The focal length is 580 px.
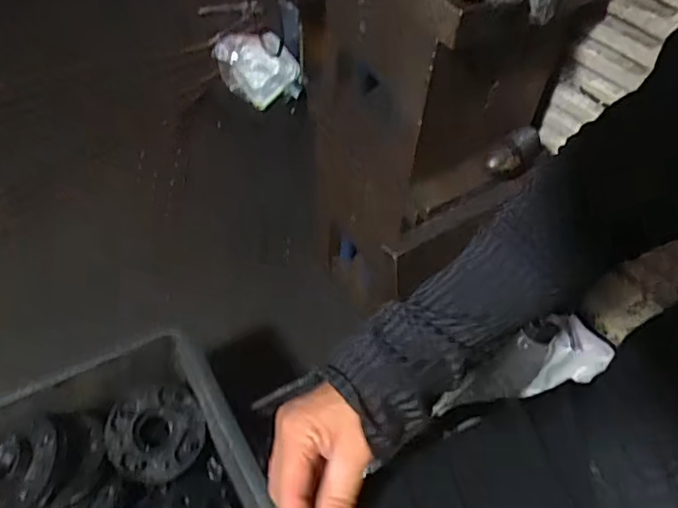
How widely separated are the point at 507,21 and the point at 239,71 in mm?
813

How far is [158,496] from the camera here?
1.886 ft

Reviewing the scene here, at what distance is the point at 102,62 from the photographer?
1.149 metres

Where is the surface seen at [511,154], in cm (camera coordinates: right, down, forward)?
(18.0, -10.4, 60.0)

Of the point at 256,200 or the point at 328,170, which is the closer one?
the point at 328,170

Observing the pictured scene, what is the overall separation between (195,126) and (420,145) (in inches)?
31.49

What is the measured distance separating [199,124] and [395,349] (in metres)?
0.994

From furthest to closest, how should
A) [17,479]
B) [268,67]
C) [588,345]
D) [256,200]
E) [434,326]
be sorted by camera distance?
[256,200] > [268,67] > [588,345] > [17,479] > [434,326]

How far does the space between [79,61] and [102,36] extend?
8.3cm

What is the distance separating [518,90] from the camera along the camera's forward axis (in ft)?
1.946

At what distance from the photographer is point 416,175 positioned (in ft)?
1.968

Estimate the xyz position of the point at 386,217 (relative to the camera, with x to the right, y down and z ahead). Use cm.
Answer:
(5.7, -4.5, 69.5)

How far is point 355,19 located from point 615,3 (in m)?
0.247

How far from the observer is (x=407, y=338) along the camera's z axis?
375 mm

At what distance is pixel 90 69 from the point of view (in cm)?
116.1

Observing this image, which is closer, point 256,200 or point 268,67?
point 268,67

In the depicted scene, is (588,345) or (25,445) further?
(588,345)

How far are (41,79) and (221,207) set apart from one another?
1.538 feet

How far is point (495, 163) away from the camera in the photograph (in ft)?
1.959

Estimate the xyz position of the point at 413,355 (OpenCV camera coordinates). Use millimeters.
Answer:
(48, 66, 371)

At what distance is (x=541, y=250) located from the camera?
0.386 m

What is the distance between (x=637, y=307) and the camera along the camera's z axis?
0.733 meters

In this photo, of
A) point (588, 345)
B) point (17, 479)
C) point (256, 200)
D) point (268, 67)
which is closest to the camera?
point (17, 479)
